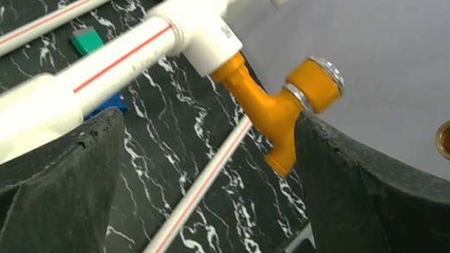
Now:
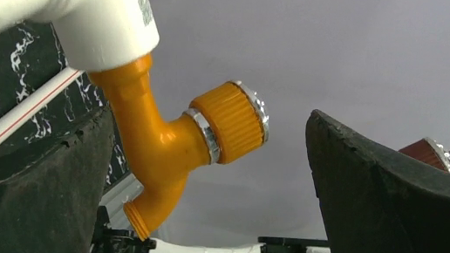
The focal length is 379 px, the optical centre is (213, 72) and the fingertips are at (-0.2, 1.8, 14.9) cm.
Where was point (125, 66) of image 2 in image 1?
[226, 64]
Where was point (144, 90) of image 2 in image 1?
[244, 76]
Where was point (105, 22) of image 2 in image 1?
[206, 44]
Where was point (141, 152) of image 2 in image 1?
[261, 121]
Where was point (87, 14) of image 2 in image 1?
[196, 43]
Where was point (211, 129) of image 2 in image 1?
[304, 95]
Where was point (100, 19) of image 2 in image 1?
[203, 44]
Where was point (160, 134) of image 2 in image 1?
[263, 102]
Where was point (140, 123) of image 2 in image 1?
[250, 98]
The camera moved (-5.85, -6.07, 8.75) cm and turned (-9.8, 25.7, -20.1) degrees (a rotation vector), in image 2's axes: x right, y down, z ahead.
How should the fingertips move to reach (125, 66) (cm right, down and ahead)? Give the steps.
In image 1: (226, 64)
Lens distortion: small
Without the rotation = (226, 64) rotated by (9.8, -25.7, 20.1) degrees = (63, -32)
Disparity in y = -32 - 66 = -98 px
Pixels from centre = -32 - 72 = -104 px
Depth = (focal length × move down - pixels from centre × move ahead) / disparity = (379 × (-6.07) - (-104) × 8.75) / (-98) = (-2300.53 - (-910)) / (-98) = -1390.53 / (-98) = 14.2 cm
Right of the camera = (x - centre x) × depth / focal length = (125 - 213) × 14.2 / 379 = -3.3 cm
Down from the camera = (y - centre y) × depth / focal length = (66 - 72) × 14.2 / 379 = -0.2 cm
From the fingertips = (right, down, depth) - fingertips = (-3.3, -0.2, 14.2) - (-0.2, 1.8, 14.9) = (-3.1, -2.0, -0.7) cm
Between the fingers? no
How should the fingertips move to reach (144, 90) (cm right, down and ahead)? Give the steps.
In image 1: (244, 76)
Lens distortion: small
Without the rotation = (244, 76) rotated by (9.8, -25.7, 20.1) degrees = (79, -11)
Disparity in y = -11 - 90 = -101 px
Pixels from centre = -11 - 72 = -83 px
Depth = (focal length × move down - pixels from centre × move ahead) / disparity = (379 × (-6.07) - (-83) × 8.75) / (-101) = (-2300.53 - (-726.25)) / (-101) = -1574.28 / (-101) = 15.6 cm
Right of the camera = (x - centre x) × depth / focal length = (144 - 213) × 15.6 / 379 = -2.8 cm
Down from the camera = (y - centre y) × depth / focal length = (90 - 72) × 15.6 / 379 = 0.7 cm
From the fingertips = (right, down, depth) - fingertips = (-2.8, 0.7, 15.6) - (-0.2, 1.8, 14.9) = (-2.6, -1.1, 0.7) cm
Between the fingers? maybe
